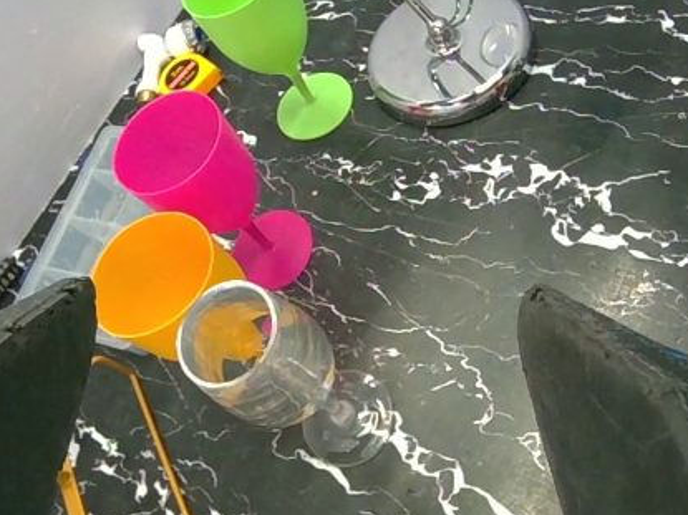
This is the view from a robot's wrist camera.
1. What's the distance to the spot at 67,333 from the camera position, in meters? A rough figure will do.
0.13 m
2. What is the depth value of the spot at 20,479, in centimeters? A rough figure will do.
11 cm
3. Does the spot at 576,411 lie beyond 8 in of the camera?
no
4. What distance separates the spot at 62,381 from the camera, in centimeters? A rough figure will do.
13 cm
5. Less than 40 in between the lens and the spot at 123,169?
yes
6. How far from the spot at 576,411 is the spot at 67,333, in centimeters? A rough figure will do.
9 cm
